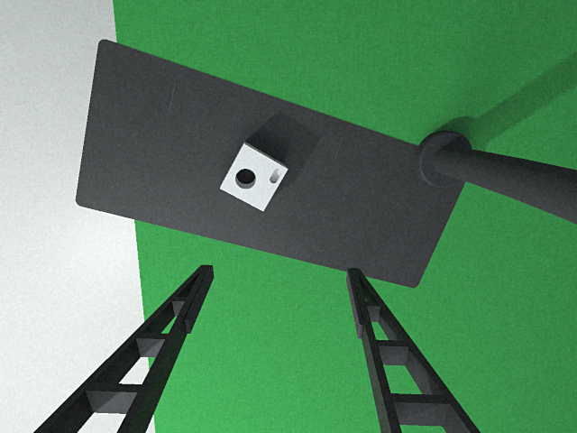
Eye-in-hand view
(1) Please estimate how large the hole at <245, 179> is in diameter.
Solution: 30mm.
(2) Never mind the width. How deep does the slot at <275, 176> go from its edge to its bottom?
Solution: 8mm.
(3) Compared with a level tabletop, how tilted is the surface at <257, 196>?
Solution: 0°.
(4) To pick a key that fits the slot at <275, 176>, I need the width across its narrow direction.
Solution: 12mm.
